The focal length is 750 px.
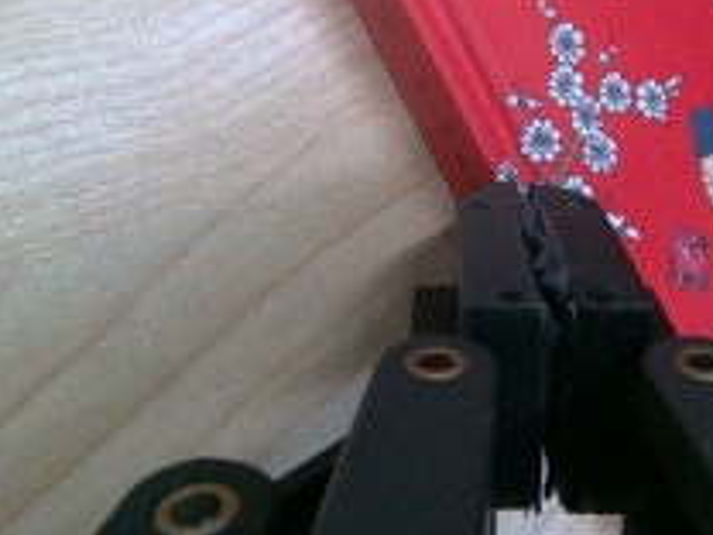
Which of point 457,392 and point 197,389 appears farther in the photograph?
point 197,389

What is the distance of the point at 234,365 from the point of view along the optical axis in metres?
0.096

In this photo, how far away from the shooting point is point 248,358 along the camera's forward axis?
0.097m

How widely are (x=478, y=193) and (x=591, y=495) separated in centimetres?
3.9

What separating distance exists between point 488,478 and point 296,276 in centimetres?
5.0

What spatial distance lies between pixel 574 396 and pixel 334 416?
3.8cm

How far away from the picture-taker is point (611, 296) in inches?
2.82

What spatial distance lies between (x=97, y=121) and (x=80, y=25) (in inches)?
0.47

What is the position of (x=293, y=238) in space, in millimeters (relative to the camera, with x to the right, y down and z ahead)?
(-8, -4, 101)

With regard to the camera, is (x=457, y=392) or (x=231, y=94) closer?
(x=457, y=392)

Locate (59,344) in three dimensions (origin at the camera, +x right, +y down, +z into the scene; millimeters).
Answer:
(-33, 8, 88)

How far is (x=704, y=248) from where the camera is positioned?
113 millimetres

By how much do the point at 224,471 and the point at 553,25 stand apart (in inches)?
3.00

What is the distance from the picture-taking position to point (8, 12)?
0.089m

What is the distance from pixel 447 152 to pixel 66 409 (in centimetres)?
5.8

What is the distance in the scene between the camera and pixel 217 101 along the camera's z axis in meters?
0.099

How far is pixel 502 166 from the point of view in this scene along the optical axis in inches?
3.82

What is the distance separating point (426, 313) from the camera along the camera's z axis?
0.281 feet

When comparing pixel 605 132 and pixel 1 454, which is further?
pixel 605 132

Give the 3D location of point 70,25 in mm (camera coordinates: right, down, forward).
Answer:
(-34, -29, 92)

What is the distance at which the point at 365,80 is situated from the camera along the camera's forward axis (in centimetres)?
10.9
